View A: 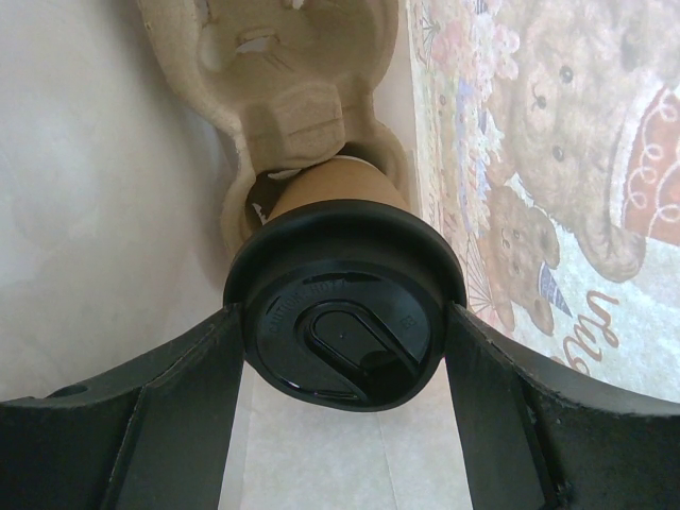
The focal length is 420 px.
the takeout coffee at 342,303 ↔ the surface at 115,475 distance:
0.080 m
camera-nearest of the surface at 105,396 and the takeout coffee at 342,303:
The surface at 105,396
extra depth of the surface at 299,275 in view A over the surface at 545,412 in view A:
0.056 m
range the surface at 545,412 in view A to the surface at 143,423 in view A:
0.070 m
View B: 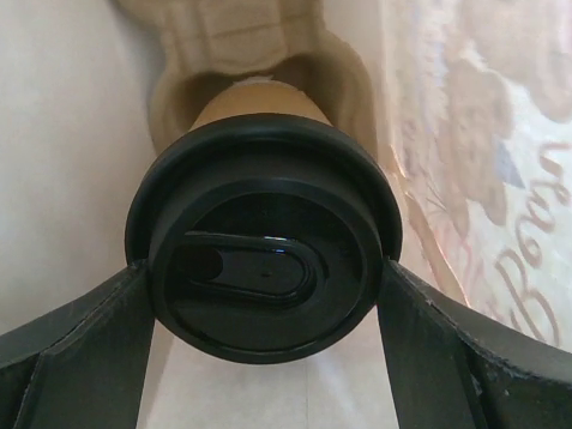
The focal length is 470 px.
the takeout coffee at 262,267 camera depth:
0.139 m
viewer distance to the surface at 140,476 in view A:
0.073 m
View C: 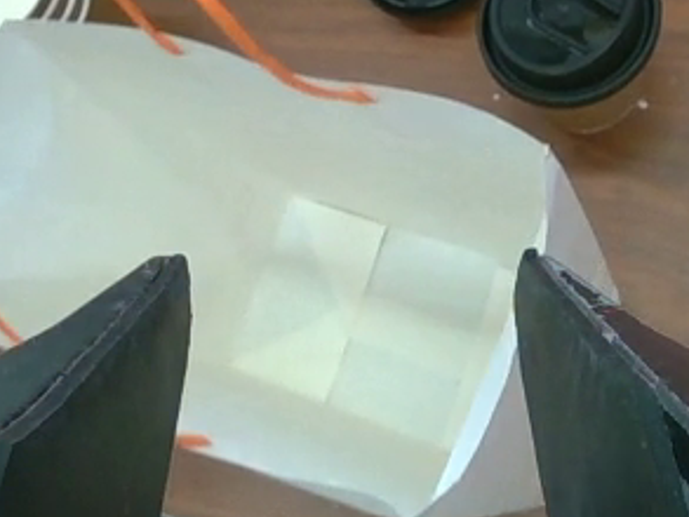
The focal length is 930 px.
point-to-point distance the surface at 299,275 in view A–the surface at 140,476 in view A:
0.068 m
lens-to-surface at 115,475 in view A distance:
0.065 m
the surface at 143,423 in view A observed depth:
0.073 m
